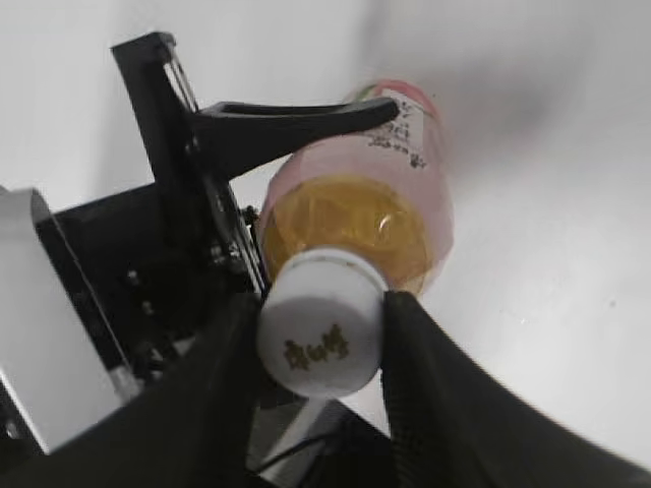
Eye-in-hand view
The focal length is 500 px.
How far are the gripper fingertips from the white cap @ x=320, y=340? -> Approximately 0.6 centimeters
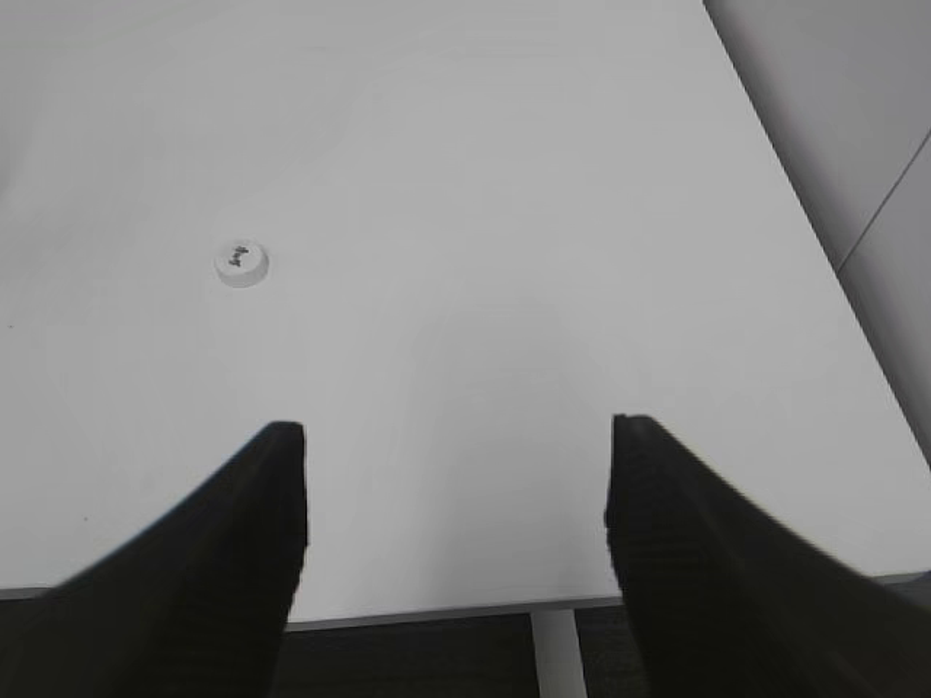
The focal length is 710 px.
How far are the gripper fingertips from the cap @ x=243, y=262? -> Approximately 35.7 centimeters
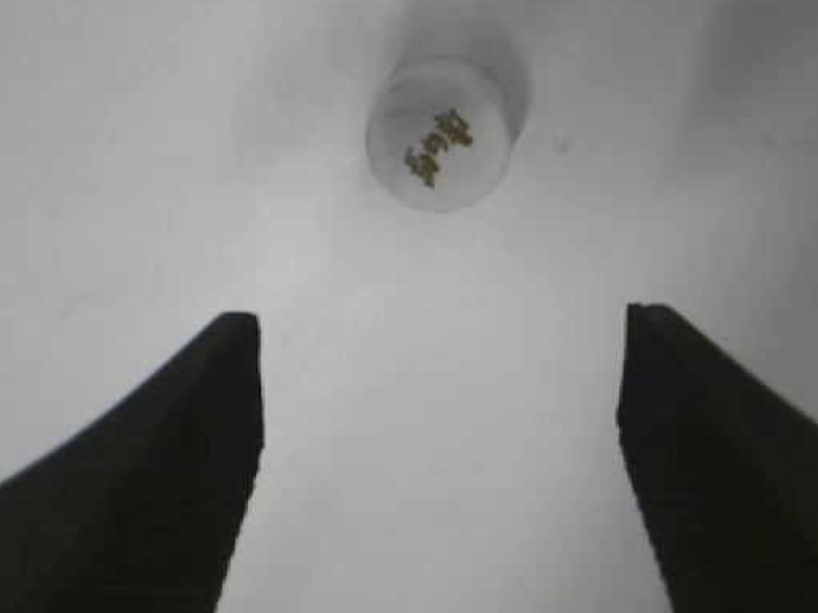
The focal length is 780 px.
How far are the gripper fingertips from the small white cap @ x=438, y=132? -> Approximately 4.3 centimeters
